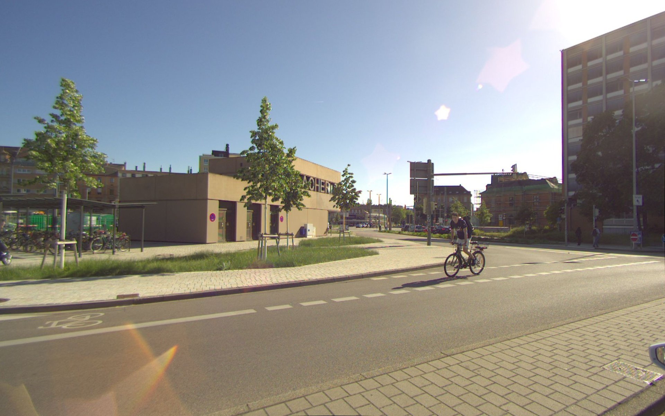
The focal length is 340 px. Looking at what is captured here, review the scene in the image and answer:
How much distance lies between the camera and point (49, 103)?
408 inches

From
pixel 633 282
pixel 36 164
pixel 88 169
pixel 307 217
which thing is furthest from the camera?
pixel 307 217

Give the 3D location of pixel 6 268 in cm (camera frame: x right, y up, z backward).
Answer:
(-919, -155, -953)

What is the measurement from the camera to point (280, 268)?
10060 millimetres

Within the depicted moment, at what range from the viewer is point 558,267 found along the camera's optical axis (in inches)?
424

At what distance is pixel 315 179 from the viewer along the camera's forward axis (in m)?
36.8

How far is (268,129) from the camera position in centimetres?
1296

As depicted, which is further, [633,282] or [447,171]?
[447,171]

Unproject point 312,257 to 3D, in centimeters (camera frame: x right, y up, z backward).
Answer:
(-84, -169, -1294)

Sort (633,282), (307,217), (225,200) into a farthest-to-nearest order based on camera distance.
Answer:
1. (307,217)
2. (225,200)
3. (633,282)

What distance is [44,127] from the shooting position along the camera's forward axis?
10446 mm

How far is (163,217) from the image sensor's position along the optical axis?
2407 cm

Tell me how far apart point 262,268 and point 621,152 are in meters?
48.5

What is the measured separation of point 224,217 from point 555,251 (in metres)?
20.5

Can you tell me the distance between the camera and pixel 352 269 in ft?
31.8

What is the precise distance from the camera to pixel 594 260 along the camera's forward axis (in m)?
13.3

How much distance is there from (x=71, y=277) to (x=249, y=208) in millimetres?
18527

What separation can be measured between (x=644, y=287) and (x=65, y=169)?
15338mm

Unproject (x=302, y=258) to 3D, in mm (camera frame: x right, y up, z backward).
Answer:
(-1182, -1664, -12298)

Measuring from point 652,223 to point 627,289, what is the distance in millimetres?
59670

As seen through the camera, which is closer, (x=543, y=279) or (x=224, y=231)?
(x=543, y=279)

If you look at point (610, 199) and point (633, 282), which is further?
point (610, 199)

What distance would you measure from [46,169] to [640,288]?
1655 centimetres
